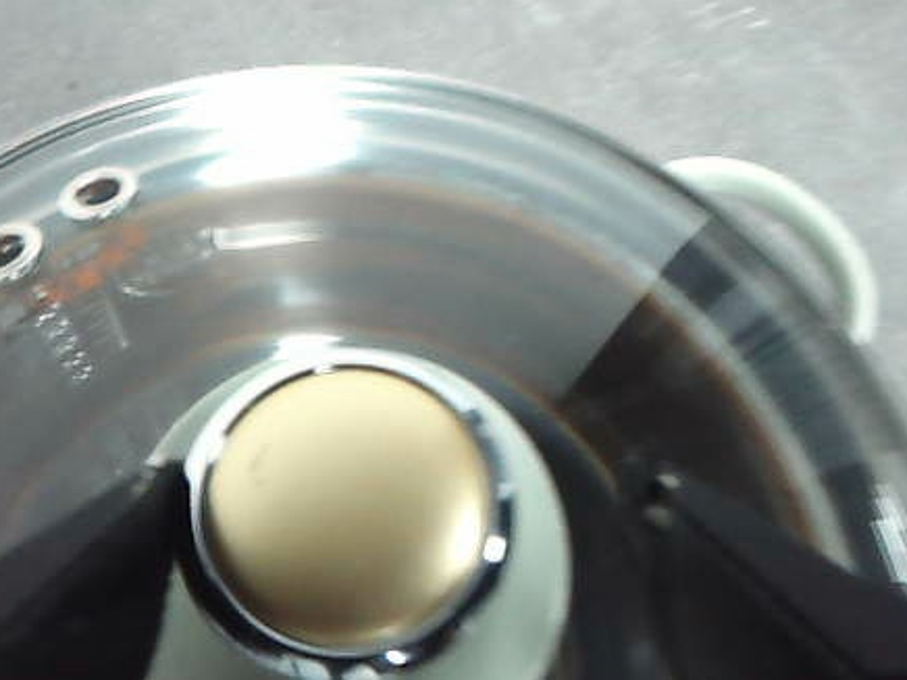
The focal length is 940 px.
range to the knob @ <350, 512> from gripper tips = 0.010 m
